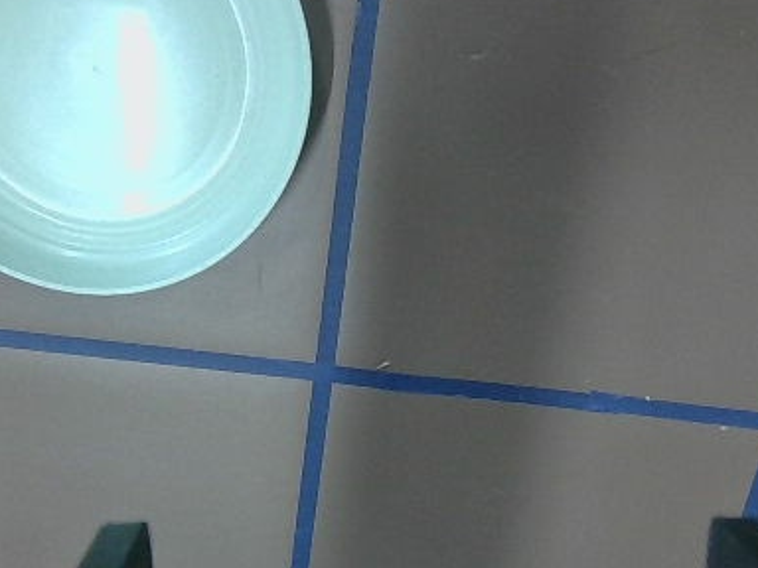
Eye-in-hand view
Give the two-axis move, ignoring depth, that centers the gripper on the plate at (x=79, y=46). Use millimeters. -> 141 millimeters to the left / 103 millimeters up.
How far in the gripper's pointing direction does the plate lie beyond the fingertips in millimeters? -> 269 millimeters.
